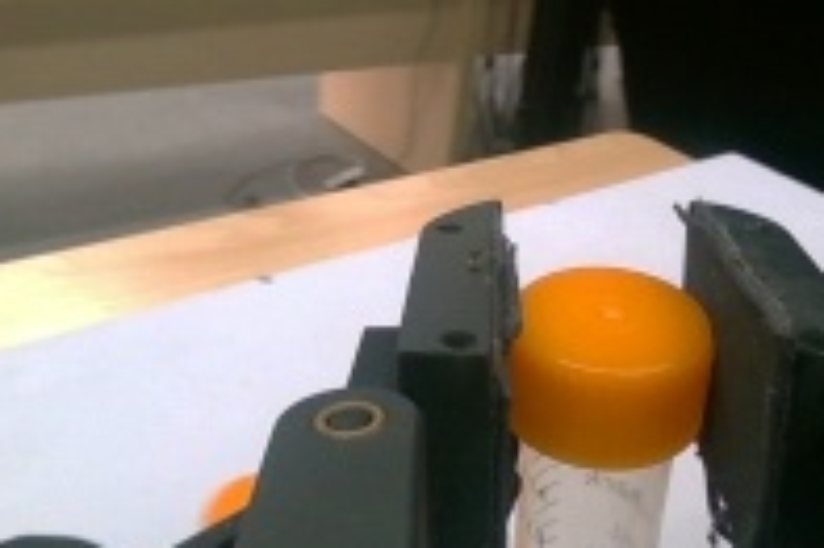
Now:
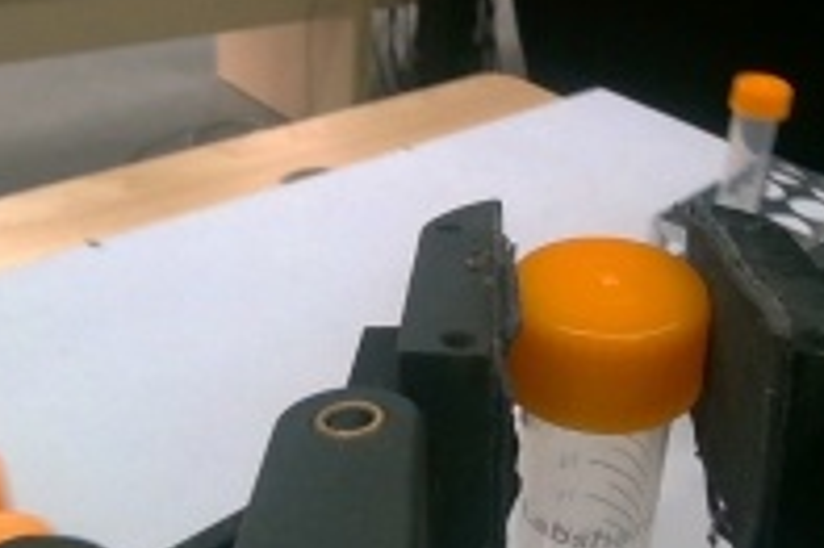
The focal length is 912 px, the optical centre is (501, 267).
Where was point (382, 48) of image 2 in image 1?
[482, 94]
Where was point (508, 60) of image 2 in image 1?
[611, 115]
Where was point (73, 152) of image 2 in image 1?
[181, 178]
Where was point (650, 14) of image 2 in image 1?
[759, 76]
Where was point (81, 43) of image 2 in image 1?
[203, 76]
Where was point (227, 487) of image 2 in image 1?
hidden
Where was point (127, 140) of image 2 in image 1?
[232, 169]
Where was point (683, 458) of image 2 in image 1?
out of view
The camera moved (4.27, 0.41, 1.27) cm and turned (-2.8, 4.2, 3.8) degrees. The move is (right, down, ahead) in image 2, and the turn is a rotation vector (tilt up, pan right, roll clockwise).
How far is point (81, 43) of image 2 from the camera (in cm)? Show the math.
In image 1: (203, 76)
Lens distortion: small
Corrected for the turn = (203, 76) rotated by (2.8, -4.2, -3.8) degrees = (109, 46)
Parallax in x = 109 - 81 = 28 px
Pixels from centre = 109 - 501 = -392 px
Depth = (focal length × move right - pixels from centre × move ahead) / parallax = (912 × 4.27 - (-392) × 1.27) / 28 = (3894.24 - (-497.84)) / 28 = 4392.08 / 28 = 156.9 cm
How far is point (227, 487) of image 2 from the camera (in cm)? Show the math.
In image 1: hidden, so can't triangulate
Depth by eye ≈ 31.0 cm
